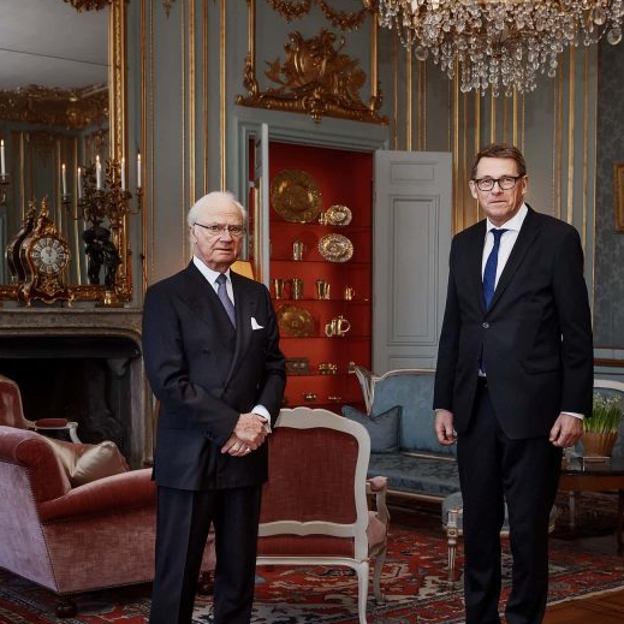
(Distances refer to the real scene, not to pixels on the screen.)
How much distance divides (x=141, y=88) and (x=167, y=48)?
1.24ft

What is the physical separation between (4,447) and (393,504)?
2.93 m

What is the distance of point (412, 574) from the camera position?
14.3ft

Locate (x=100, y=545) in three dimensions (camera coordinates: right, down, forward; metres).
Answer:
(-0.76, 0.84, 3.80)

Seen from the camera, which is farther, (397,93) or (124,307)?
(397,93)

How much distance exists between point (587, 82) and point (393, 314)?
2.38 metres

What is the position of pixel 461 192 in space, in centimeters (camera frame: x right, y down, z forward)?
(128, -102, 893)

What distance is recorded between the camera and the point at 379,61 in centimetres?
854

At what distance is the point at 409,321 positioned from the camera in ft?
26.8

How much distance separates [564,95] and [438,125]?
111cm

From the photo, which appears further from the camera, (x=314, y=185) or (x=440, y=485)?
(x=314, y=185)

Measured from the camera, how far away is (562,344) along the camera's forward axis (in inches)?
111

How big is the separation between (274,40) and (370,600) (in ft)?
16.8

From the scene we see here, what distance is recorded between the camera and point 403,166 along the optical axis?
318 inches

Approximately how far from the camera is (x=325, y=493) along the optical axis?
3634 mm

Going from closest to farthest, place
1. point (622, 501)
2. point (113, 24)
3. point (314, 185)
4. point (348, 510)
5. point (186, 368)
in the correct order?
point (186, 368), point (348, 510), point (622, 501), point (113, 24), point (314, 185)

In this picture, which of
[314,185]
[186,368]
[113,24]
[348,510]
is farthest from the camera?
[314,185]

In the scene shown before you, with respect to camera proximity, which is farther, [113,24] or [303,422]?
[113,24]

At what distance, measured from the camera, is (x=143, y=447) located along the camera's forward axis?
275 inches

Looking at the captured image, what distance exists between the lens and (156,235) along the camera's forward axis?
24.1ft

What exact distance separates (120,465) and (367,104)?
5.18 m

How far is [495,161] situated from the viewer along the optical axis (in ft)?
9.21

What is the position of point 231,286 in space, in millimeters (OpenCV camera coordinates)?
(-216, -68, 2841)
